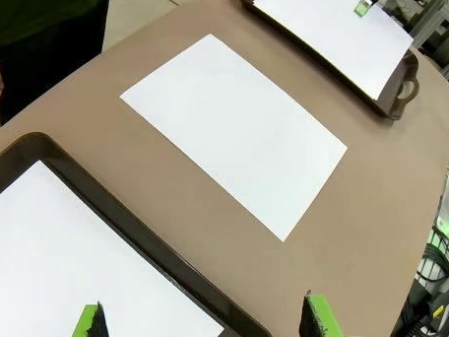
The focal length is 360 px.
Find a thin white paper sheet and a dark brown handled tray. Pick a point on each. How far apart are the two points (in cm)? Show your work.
Thin white paper sheet: at (248, 134), depth ~ 50.0 cm
Dark brown handled tray: at (390, 104), depth ~ 60.3 cm
Offset across the image ~ 32.4 cm
Depth offset = 60.3 - 50.0 = 10.3 cm
Straight-line distance = sqrt(offset across the image**2 + depth offset**2) = sqrt(32.4**2 + 10.3**2) = 34.0 cm
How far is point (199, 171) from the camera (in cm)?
46.0
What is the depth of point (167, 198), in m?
0.437
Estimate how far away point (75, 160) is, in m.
0.427
